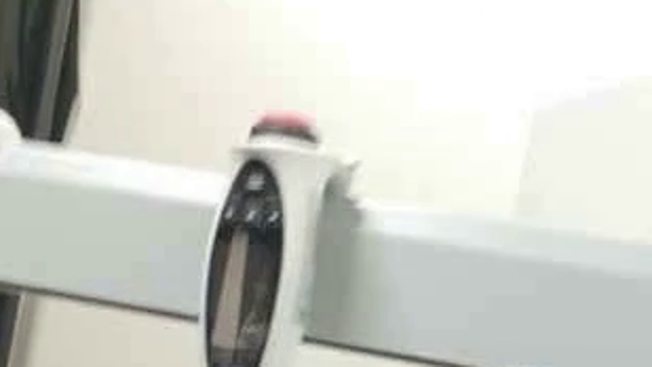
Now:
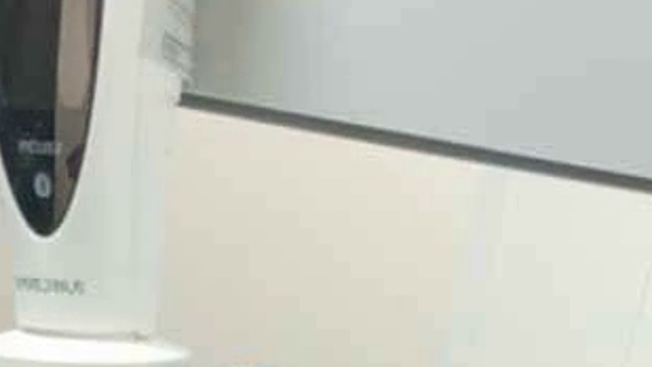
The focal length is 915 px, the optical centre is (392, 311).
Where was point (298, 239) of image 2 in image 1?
out of view
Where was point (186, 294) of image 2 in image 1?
out of view
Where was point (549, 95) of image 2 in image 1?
[521, 337]
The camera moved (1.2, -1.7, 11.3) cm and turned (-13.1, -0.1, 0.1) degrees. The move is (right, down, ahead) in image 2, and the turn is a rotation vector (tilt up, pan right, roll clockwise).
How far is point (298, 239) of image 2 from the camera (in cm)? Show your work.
Match in image 1: out of view, so can't triangulate
Estimated depth ≈ 103.6 cm
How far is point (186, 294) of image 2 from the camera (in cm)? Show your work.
Match in image 1: out of view, so can't triangulate
Estimated depth ≈ 107.8 cm
